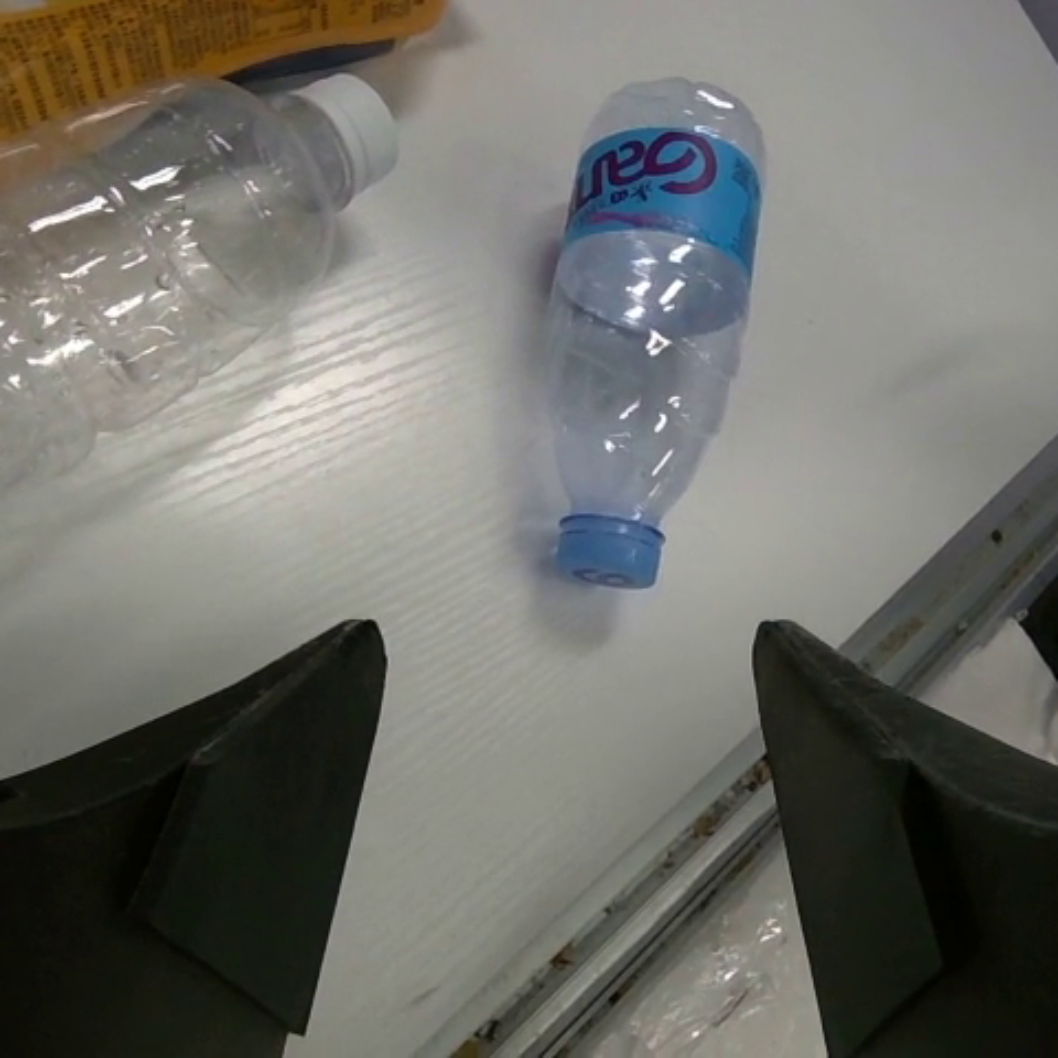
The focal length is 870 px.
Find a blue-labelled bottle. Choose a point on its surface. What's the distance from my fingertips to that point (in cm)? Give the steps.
Where the fingertips would meet: pixel (565, 635), depth ~ 14.9 cm
Blue-labelled bottle: pixel (649, 307), depth ~ 25.8 cm
Forward = object depth - fingertip depth = 25.8 - 14.9 = 10.9 cm
Right of the fingertips ~ 2.1 cm
Down from the fingertips ~ -8.6 cm
Total distance = sqrt(forward**2 + right**2 + down**2) = sqrt(10.9**2 + 2.1**2 + (-8.6)**2) = 14.0 cm
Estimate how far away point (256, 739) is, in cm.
9.6
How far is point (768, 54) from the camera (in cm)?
40.8
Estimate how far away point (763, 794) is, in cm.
28.8
